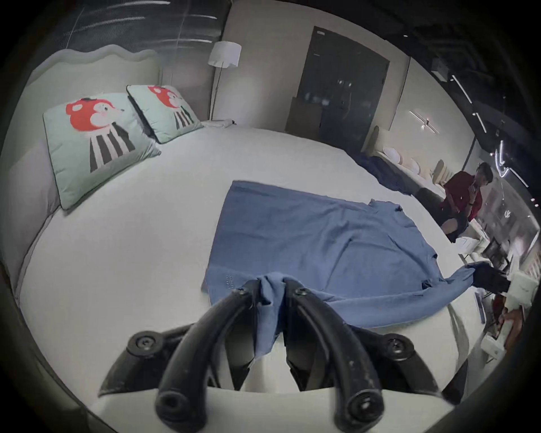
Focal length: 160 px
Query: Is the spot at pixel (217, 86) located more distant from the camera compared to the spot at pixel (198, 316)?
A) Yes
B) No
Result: A)
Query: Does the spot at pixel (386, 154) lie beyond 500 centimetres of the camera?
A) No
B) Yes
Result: A)
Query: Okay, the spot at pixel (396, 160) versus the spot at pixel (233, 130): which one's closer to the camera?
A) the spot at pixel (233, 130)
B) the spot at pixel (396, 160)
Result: A)
